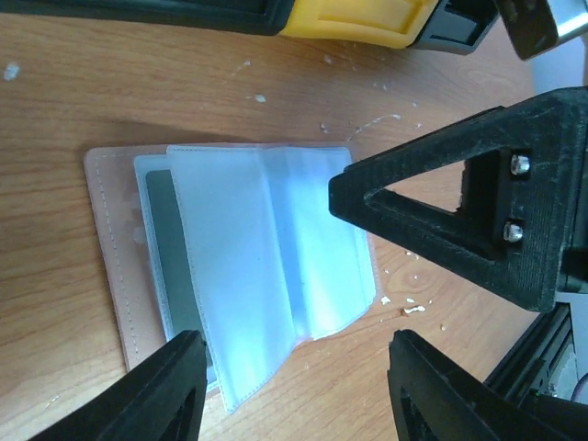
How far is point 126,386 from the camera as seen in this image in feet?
0.21

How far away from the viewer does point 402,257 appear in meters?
0.27

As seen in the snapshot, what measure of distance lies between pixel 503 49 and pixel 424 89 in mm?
276

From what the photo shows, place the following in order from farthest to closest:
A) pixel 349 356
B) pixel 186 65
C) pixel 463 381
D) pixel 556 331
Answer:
pixel 556 331
pixel 349 356
pixel 186 65
pixel 463 381

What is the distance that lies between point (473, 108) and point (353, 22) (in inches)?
10.54

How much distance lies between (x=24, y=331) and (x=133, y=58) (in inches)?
4.19

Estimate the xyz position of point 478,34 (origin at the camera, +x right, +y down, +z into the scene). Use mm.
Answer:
(160, -160, 304)

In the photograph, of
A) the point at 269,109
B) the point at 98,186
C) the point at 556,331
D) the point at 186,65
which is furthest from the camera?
the point at 556,331

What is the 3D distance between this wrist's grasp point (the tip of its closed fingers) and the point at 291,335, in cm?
7.7

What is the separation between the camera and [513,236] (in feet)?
0.37

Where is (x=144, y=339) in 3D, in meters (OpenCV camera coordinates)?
(-0.055, 0.044, 0.135)

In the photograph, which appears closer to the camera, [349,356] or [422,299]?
[349,356]

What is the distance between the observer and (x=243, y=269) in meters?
0.15

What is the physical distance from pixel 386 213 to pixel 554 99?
0.194 feet

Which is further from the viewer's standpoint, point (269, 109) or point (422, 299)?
point (422, 299)

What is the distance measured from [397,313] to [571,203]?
17.2 cm

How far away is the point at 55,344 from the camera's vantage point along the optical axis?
0.12 meters

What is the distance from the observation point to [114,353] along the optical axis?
129mm

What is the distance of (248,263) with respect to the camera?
0.15m

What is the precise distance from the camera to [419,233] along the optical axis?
12.7 centimetres

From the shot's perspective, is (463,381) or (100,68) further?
(100,68)

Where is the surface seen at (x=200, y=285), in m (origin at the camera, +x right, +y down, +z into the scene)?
(-0.034, 0.024, 0.136)

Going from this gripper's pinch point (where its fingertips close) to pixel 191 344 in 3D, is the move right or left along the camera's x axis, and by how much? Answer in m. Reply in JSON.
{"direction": "left", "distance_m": 0.026}

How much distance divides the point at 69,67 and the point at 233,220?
0.267 feet

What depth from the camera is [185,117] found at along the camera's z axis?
0.511 ft

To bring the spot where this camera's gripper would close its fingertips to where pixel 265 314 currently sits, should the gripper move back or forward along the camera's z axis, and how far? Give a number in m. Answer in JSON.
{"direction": "forward", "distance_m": 0.061}

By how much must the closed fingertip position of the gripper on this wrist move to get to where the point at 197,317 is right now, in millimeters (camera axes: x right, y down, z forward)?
(-38, 3, 47)
